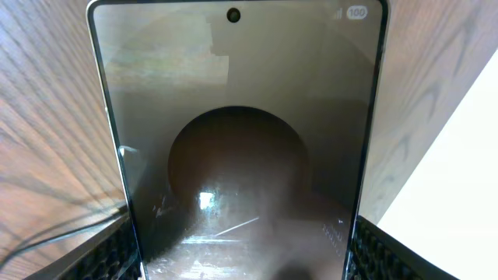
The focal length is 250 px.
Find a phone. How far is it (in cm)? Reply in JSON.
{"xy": [239, 78], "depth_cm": 7.4}
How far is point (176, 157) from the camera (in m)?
0.08
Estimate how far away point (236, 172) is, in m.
0.08
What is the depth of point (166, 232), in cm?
9.2
